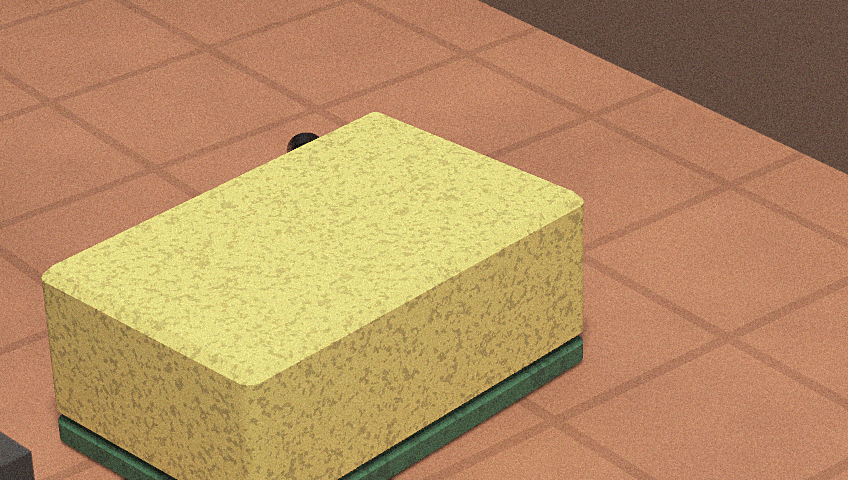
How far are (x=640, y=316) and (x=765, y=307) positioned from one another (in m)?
0.028

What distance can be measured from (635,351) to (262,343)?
10.3 cm

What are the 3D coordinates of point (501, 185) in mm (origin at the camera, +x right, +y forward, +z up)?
(16, 521, 11)

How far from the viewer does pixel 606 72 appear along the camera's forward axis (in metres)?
0.660

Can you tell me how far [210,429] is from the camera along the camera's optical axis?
1.554 ft

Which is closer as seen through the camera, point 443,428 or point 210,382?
point 210,382

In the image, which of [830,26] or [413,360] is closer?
[413,360]

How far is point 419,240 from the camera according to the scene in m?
0.502

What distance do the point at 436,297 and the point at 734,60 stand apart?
444mm

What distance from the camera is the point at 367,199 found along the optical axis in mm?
518

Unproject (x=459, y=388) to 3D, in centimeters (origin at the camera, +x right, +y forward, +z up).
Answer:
(0.7, 50.7, -3.0)

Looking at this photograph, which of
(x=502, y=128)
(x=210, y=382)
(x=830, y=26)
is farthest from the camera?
(x=830, y=26)

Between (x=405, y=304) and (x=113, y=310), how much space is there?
56 millimetres

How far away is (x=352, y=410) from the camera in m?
0.484

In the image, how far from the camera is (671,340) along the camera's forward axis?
1.783ft

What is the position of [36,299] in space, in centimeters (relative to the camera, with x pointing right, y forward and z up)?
(-8.6, 56.6, -1.3)

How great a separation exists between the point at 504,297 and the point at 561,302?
0.064 ft

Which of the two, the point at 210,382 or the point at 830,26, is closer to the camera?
the point at 210,382

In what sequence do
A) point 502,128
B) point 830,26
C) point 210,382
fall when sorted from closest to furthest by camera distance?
point 210,382 < point 502,128 < point 830,26

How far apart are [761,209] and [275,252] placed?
0.471 ft

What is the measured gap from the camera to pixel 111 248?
0.502m

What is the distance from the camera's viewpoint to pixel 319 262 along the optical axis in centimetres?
49.5

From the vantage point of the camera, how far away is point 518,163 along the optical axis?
2.024 feet
